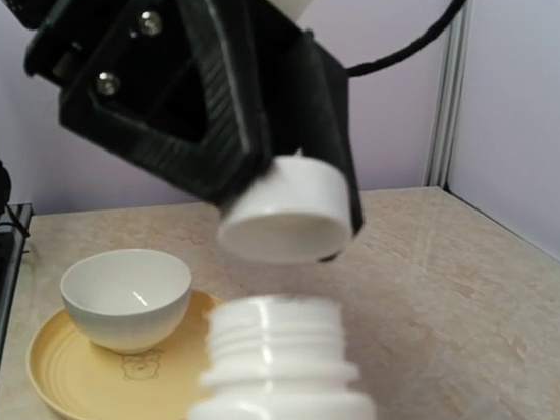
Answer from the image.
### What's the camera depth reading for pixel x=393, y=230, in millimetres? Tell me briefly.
That's 755 millimeters.

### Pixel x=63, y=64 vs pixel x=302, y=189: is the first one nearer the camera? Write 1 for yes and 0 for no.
0

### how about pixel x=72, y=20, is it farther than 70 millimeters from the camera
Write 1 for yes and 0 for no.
1

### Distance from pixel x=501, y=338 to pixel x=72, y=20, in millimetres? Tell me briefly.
Just about 509 millimeters.

